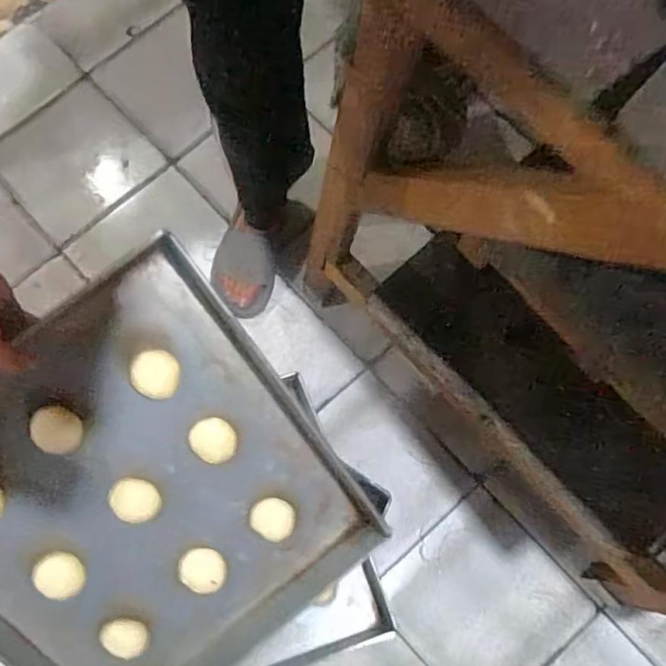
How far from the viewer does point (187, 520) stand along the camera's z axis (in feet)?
2.185

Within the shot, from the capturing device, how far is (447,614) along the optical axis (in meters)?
1.003

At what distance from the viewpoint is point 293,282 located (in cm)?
116.5

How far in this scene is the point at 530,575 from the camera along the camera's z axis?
1.047m

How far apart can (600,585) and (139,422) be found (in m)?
0.871

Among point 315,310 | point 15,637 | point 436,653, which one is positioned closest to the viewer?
point 15,637

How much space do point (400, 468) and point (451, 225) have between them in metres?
0.542

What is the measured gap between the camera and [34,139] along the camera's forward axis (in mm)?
1190

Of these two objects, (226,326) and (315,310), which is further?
(315,310)

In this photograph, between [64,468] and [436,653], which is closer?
[64,468]

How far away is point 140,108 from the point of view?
124.1 centimetres

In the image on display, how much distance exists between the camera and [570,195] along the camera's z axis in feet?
1.728

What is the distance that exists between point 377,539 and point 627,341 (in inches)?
14.04

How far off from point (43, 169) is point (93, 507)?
0.843 meters

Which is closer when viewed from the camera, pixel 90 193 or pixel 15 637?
pixel 15 637

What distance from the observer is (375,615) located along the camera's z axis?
2.992 ft

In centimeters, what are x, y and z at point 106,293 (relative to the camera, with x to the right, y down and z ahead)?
(-25.0, -4.2, 60.4)

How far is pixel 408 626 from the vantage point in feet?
3.228

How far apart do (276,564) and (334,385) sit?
0.470 metres

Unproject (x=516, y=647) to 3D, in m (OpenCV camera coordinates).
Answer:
(0.317, 0.558, 1.005)

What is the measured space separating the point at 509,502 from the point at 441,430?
0.586ft

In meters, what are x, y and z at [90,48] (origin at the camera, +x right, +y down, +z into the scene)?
(-0.542, -0.621, 1.281)

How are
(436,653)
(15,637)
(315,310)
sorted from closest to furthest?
1. (15,637)
2. (436,653)
3. (315,310)
